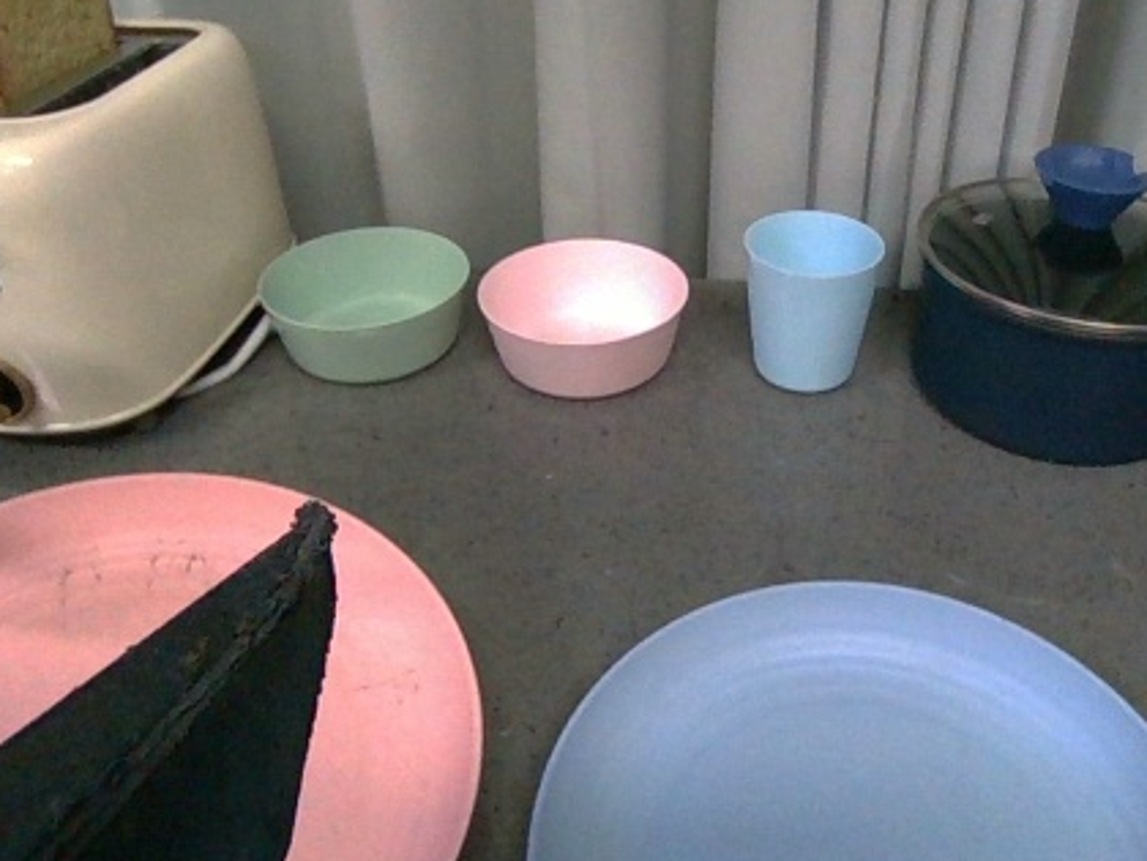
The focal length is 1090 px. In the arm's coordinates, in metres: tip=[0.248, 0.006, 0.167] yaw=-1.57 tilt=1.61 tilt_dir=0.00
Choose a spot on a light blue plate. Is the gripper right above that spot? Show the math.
Light blue plate: pixel (817, 766)
Spot straight below the gripper: below the image
Offset right in the image ≈ 0.033 m
Offset up in the image ≈ 0.192 m
Image right, in the arm's axes = (cos(yaw), sin(yaw)) = (cos(-1.57), sin(-1.57)) = (0.001, -1.000)
Image up, in the arm's axes = (-sin(yaw), cos(yaw)) = (1.000, 0.001)
Move = offset right × image right + offset up × image up = 0.033 × (0.001, -1.000) + 0.192 × (1.000, 0.001) = (0.192, -0.033) m
Target = tip + move = (0.248, 0.006) + (0.192, -0.033) = (0.440, -0.027) m
Length of the move = √(0.192² + (-0.033)²) = 0.195 m
Lined up (within 0.02 m)? 0.195 ≥ 0.02, so no
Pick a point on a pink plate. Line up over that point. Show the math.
Pink plate: pixel (72, 572)
Spot straight below the gripper: below the image
Offset right in the image ≈ -0.259 m
Offset up in the image ≈ 0.254 m
Image right, in the arm's axes = (cos(yaw), sin(yaw)) = (cos(-1.57), sin(-1.57)) = (0.001, -1.000)
Image up, in the arm's axes = (-sin(yaw), cos(yaw)) = (1.000, 0.001)
Move = offset right × image right + offset up × image up = -0.259 × (0.001, -1.000) + 0.254 × (1.000, 0.001) = (0.254, 0.259) m
Target = tip + move = (0.248, 0.006) + (0.254, 0.259) = (0.502, 0.265) m
Length of the move = √(0.254² + 0.259²) = 0.363 m
Already lined up (within 0.02 m)? 0.363 ≥ 0.02, so no
